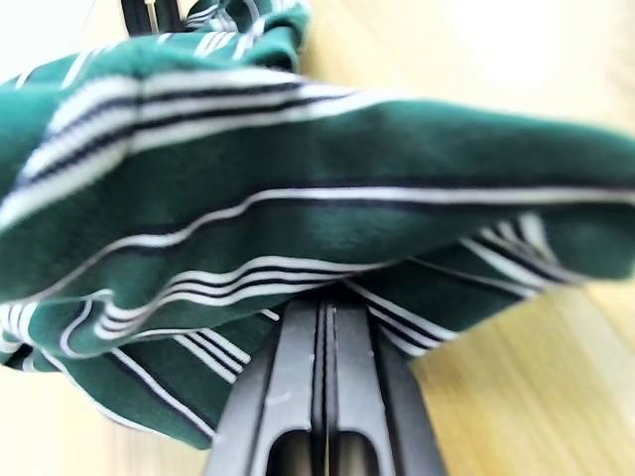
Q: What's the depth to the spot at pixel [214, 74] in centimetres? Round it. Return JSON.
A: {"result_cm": 6}
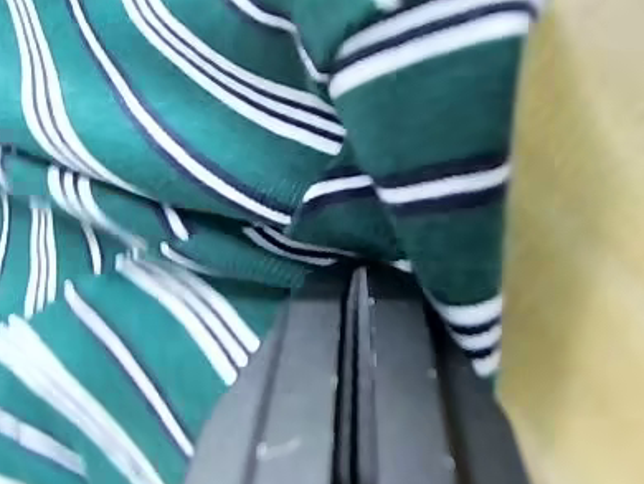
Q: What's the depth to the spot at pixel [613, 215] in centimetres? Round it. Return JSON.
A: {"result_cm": 9}
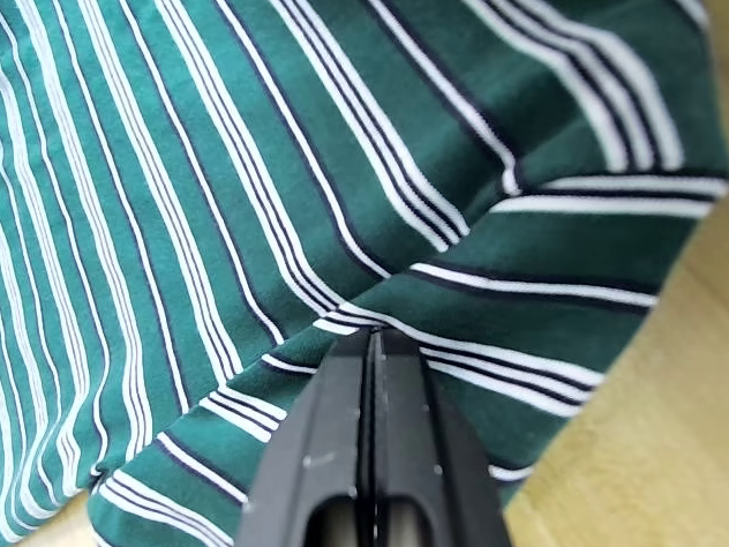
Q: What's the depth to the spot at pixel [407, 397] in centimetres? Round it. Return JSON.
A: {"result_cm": 7}
